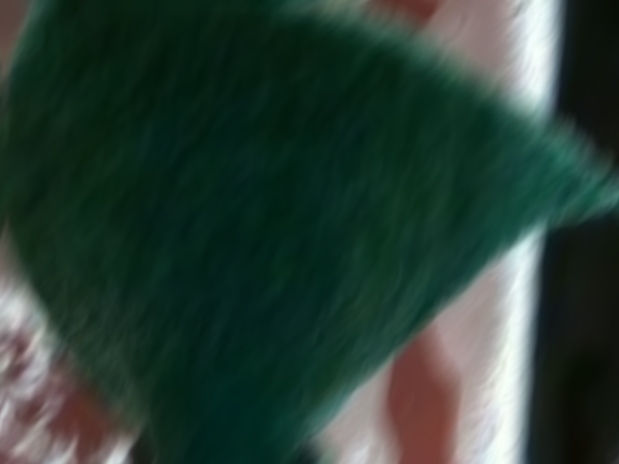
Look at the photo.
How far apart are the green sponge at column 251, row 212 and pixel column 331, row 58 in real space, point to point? 1.7 centimetres
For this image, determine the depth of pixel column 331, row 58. 8.2 centimetres
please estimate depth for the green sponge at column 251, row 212 8.0 centimetres
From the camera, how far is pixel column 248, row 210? 8.0 centimetres
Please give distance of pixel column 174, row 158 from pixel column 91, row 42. 1.4 centimetres
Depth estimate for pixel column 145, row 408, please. 8.2 centimetres
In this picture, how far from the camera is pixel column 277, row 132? 8.1 centimetres
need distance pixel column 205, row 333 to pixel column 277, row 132 2.0 centimetres
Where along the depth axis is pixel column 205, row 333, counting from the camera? 8.0 centimetres
